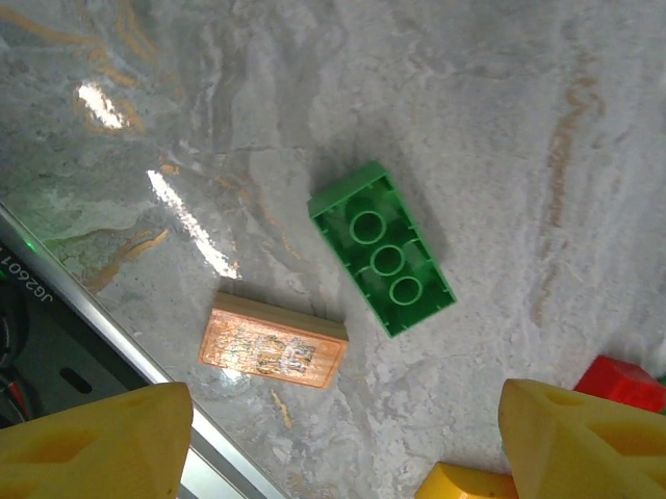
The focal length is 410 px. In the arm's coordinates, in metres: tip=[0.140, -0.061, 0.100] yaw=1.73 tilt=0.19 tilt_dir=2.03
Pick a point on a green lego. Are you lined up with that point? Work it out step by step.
Green lego: pixel (382, 246)
Where the gripper would land: (306, 254)
Gap right in the image ≈ 0.026 m
Gap up in the image ≈ 0.010 m
Image right, in the arm's axes = (cos(yaw), sin(yaw)) = (cos(1.73), sin(1.73)) = (-0.159, 0.987)
Image up, in the arm's axes = (-sin(yaw), cos(yaw)) = (-0.987, -0.159)
Move = gap right · image right + gap up · image up = 0.026 · (-0.159, 0.987) + 0.010 · (-0.987, -0.159) = (-0.014, 0.024) m
Target = tip + move = (0.140, -0.061) + (-0.014, 0.024) = (0.126, -0.037) m
Length of the move = √((-0.014)² + 0.024²) = 0.028 m
Lined up (within 0.02 m)? 0.028 ≥ 0.02, so no
